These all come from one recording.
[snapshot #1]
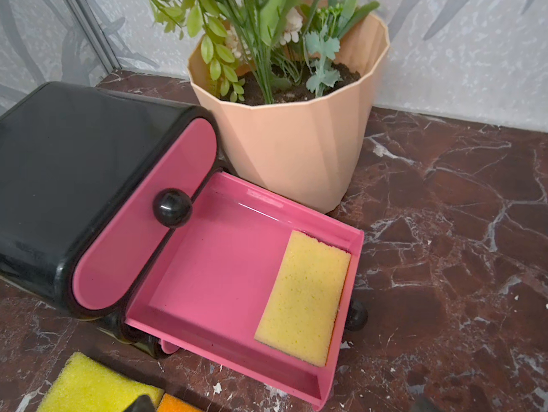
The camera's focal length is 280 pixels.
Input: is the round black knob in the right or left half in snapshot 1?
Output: Left
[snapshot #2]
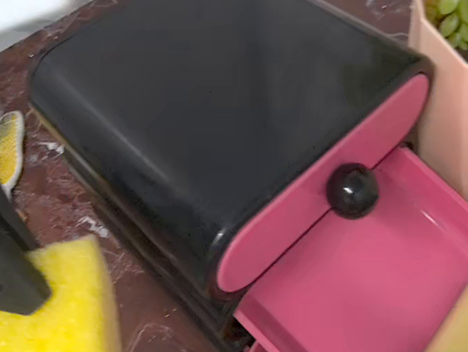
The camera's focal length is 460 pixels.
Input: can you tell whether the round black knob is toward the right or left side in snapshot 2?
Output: Right
